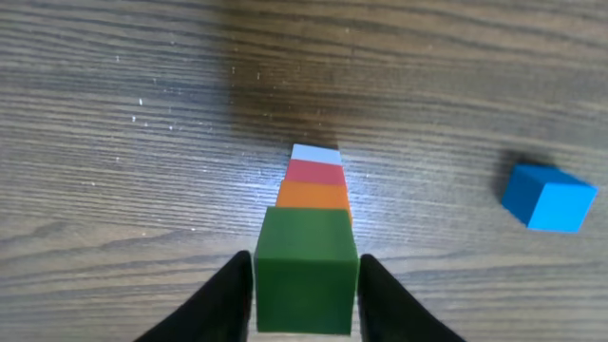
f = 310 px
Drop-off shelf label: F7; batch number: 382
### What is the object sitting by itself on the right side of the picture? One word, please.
Block

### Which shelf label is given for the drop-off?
Shelf F7

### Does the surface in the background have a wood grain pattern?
Yes, it does.

### How far left/right must the TCP travel to sit in line with the blue cube seen at 549,198? Report lengths in millimeters.
121 to the right

### to point at the point seen at 315,153 how must the gripper move in left right and up down
Report lengths in millimeters.
5 to the right, 6 up

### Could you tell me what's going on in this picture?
A gripper is holding a green block at the near end of a line of colored blocks, with a separate blue block off to the right on a wooden surface.

